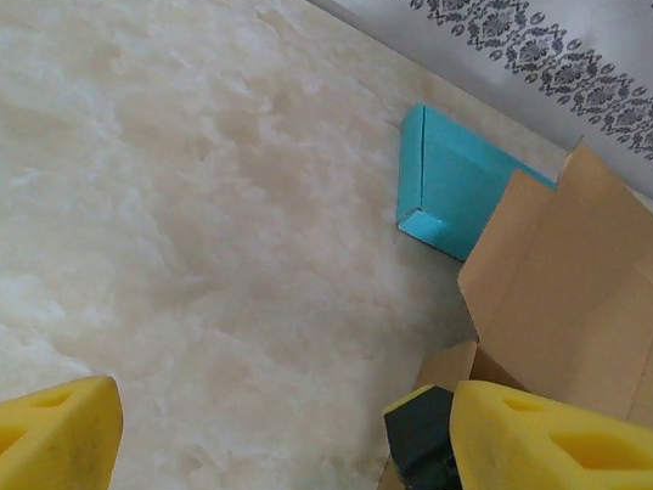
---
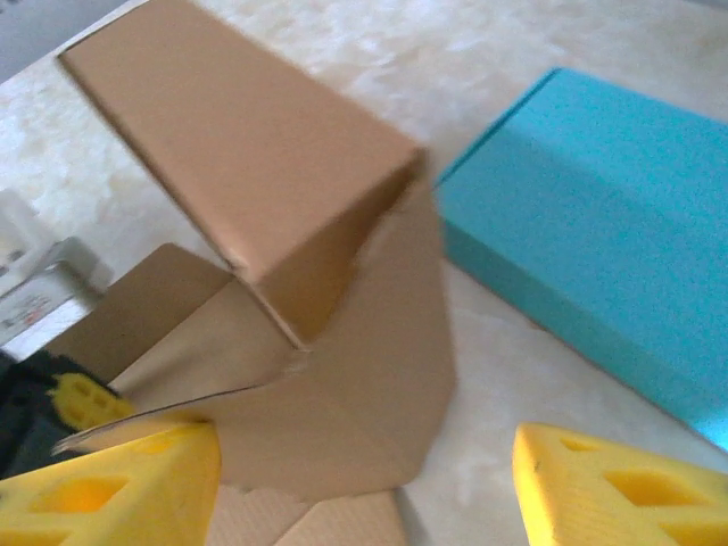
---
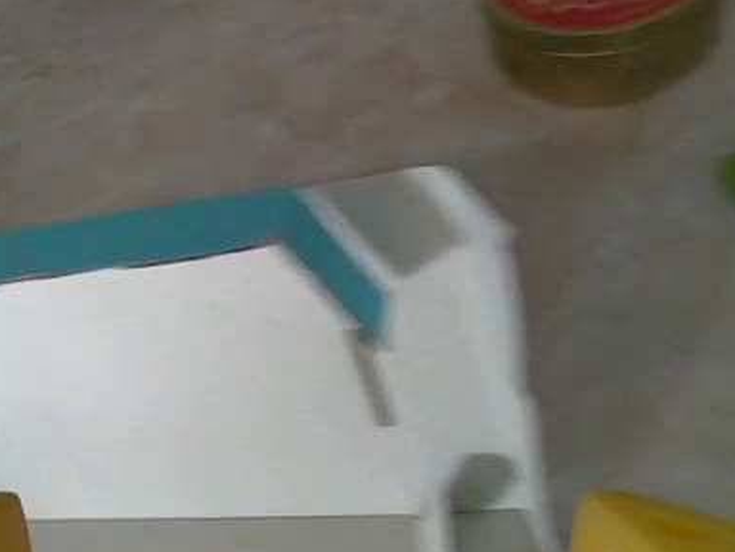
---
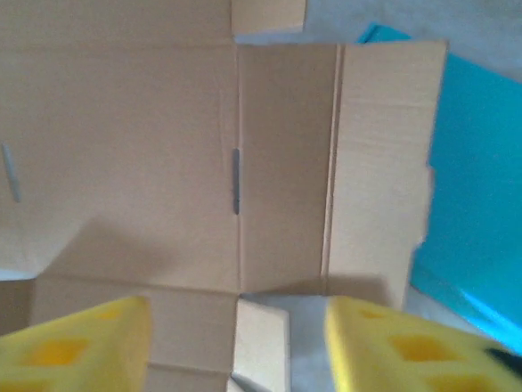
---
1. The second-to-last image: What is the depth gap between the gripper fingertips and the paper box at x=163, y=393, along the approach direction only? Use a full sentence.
The remaining forward travel before the fingers are even with the paper box at x=163, y=393 is 11 cm.
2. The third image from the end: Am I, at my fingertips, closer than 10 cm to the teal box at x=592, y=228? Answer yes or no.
no
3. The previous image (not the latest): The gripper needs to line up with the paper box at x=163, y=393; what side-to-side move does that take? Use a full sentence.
Measured left/right from the fingertips, the paper box at x=163, y=393 sits 4 cm to the left.
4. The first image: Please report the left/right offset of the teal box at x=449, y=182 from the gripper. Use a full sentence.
To line the gripper up with the teal box at x=449, y=182, it needs to move 15 cm to the right.
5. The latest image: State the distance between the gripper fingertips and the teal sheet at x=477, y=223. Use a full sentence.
Distance from the claw tips to the teal sheet at x=477, y=223 is estimated at 16 cm.
